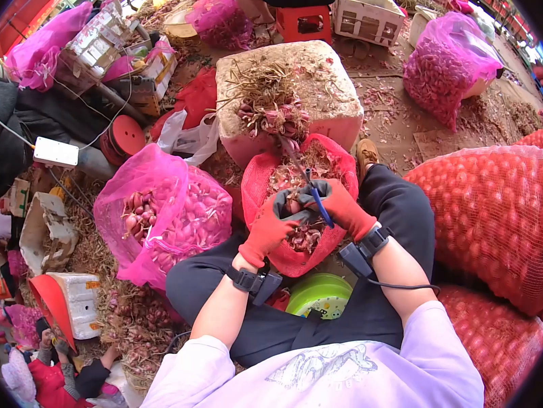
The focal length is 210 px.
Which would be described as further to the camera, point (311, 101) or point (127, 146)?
point (127, 146)

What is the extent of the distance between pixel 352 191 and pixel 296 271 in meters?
0.248

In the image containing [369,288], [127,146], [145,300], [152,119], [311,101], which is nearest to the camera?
[369,288]

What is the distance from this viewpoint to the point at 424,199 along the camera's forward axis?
0.345 m

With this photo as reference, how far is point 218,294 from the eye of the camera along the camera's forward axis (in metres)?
0.329

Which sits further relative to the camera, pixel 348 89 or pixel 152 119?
pixel 152 119

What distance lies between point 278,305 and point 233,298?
37.5 centimetres

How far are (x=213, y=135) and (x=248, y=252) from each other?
2.163ft

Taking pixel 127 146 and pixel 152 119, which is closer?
pixel 127 146

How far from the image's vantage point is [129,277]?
41.0 cm

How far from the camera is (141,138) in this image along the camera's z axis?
98.9 cm

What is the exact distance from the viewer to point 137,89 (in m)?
0.851

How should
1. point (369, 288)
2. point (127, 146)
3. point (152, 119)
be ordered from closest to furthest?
point (369, 288) → point (127, 146) → point (152, 119)

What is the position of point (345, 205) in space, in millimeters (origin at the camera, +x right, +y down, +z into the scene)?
(128, 4, 344)

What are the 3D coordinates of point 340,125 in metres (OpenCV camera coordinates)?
(0.216, -0.242, 0.591)

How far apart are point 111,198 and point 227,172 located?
20.41 inches

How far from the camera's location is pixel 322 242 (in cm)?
53.5

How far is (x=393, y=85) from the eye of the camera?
0.930 m

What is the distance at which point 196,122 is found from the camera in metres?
0.899

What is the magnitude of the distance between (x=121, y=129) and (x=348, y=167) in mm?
1073

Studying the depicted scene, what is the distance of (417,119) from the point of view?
2.844ft

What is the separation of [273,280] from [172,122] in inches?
32.18

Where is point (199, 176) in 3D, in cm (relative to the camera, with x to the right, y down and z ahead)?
(-20.8, -8.0, 57.6)
